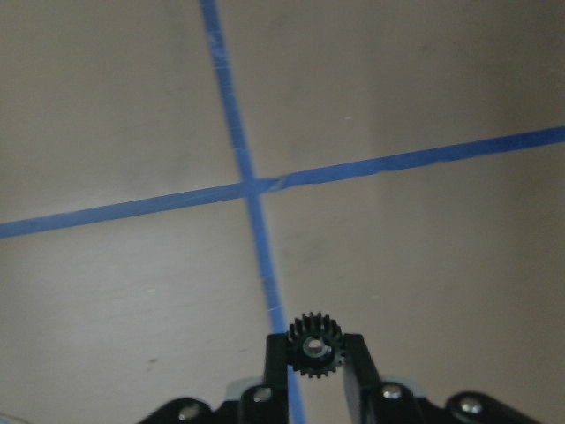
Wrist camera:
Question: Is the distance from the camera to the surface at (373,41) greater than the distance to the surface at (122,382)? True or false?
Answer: False

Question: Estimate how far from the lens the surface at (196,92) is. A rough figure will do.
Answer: Approximately 26 cm

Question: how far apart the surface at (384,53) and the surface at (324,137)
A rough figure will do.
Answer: Approximately 6 cm

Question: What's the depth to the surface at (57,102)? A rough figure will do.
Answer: Approximately 26 cm

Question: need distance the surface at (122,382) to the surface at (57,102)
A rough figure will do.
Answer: Approximately 20 cm

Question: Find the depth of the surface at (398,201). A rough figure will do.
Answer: Approximately 27 cm

